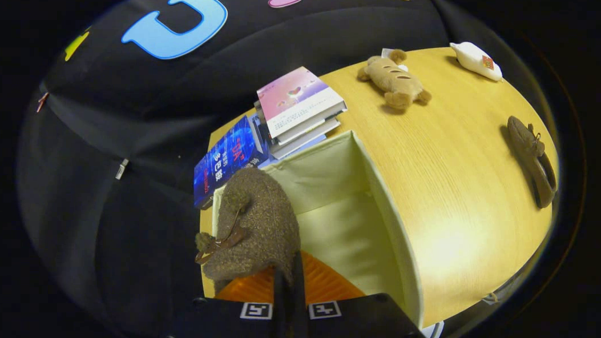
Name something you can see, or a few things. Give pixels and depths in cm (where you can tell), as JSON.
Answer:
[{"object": "bench", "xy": [451, 193], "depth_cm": 24.6}, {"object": "brown fuzzy shoe", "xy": [257, 222]}, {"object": "open cream storage box", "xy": [376, 193]}]

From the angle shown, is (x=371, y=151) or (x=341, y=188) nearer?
(x=341, y=188)

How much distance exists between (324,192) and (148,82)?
70.5 cm

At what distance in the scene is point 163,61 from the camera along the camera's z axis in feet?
1.26

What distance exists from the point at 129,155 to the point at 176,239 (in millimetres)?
486

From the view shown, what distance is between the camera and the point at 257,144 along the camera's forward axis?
40.8 centimetres

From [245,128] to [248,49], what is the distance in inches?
12.60

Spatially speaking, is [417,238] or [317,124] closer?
[417,238]

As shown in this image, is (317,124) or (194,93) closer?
(317,124)

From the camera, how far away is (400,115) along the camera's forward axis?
14.54 inches

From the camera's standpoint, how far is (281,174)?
0.23m

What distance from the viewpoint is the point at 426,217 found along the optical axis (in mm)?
251

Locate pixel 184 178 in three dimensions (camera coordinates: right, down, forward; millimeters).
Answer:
(-580, 51, 812)

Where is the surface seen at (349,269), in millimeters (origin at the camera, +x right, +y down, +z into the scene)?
(82, 185, 254)

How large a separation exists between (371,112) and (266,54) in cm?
40.1

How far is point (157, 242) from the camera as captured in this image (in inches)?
21.68

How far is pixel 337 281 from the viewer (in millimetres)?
89

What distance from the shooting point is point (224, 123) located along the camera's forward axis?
71.9 cm
